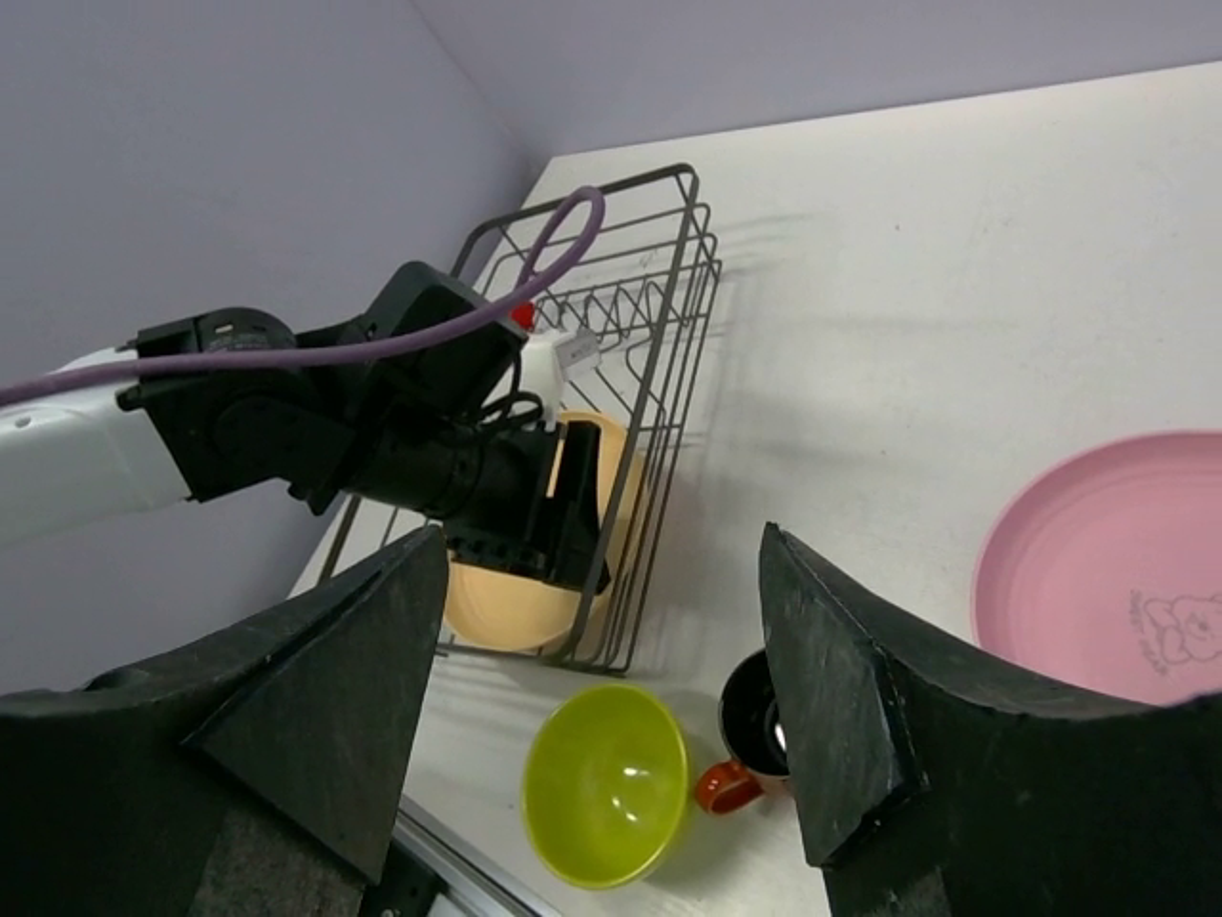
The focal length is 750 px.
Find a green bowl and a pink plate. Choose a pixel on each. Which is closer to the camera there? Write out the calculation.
Green bowl: at (604, 784), depth ≈ 46.4 cm
Pink plate: at (1100, 564), depth ≈ 40.2 cm
Depths: 40.2 < 46.4
Answer: pink plate
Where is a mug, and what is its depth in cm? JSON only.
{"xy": [753, 772], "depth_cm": 38.6}
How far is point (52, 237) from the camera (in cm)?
61.1
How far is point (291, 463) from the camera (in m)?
0.335
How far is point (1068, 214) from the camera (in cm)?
52.9
